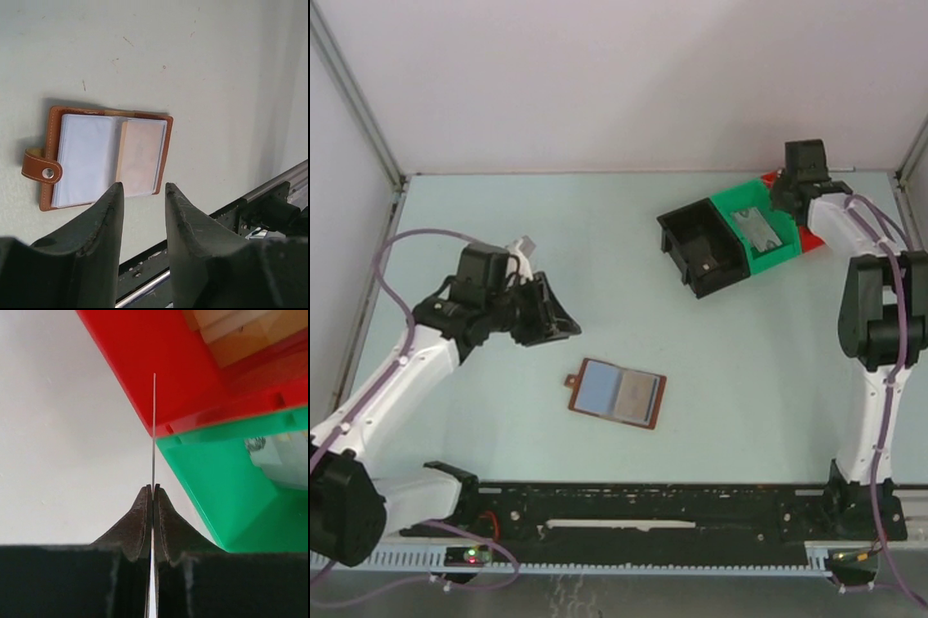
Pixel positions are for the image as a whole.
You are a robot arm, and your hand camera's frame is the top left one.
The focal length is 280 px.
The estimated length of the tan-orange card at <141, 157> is 94 millimetres.
